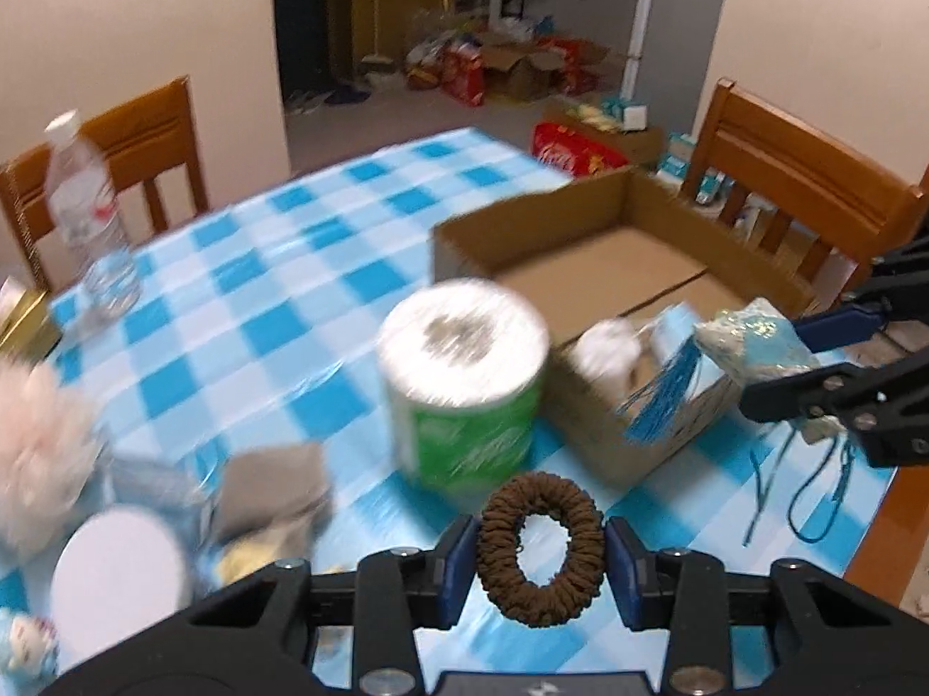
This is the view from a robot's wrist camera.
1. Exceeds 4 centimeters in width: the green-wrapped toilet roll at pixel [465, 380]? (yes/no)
yes
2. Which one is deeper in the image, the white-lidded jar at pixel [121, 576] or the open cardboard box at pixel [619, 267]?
the open cardboard box
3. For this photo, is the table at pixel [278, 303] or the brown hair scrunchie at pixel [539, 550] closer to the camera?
the brown hair scrunchie
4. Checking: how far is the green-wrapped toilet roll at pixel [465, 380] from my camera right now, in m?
about 0.280 meters
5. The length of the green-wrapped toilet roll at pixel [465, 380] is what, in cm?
about 14.0 centimeters
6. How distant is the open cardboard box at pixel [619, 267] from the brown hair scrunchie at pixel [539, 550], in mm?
about 301 millimeters
